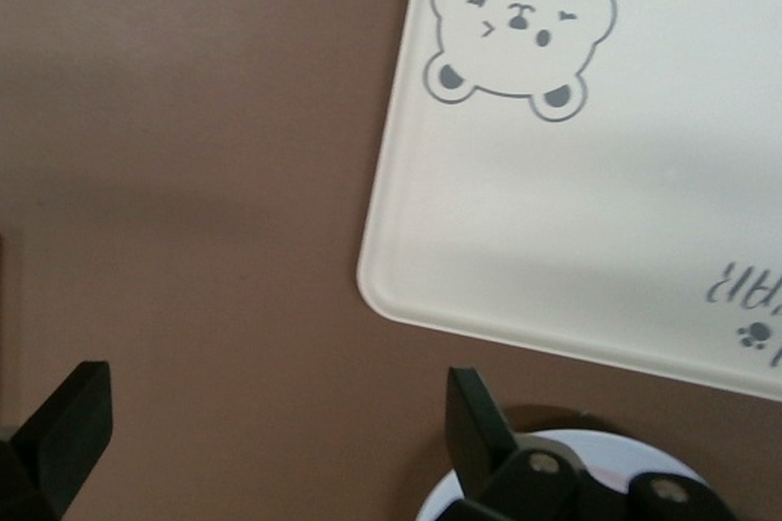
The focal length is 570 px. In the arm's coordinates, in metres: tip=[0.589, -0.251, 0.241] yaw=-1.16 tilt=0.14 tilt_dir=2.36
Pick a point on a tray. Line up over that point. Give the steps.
Tray: at (578, 199)
Where the gripper would land: (346, 222)
Gap right in the picture: about 0.155 m
Gap up in the picture: about 0.019 m
Picture right, in the arm's axes = (cos(yaw), sin(yaw)) = (cos(-1.16), sin(-1.16)) = (0.399, -0.917)
Picture up, in the arm's axes = (-sin(yaw), cos(yaw)) = (0.917, 0.399)
Move = gap right * picture right + gap up * picture up = 0.155 * (0.399, -0.917) + 0.019 * (0.917, 0.399) = (0.079, -0.135) m
Target = tip + move = (0.589, -0.251) + (0.079, -0.135) = (0.668, -0.386) m
Length of the move = sqrt(0.079^2 + (-0.135)^2) = 0.156 m
Lined up already (within 0.02 m)? 0.156 >= 0.02, so no
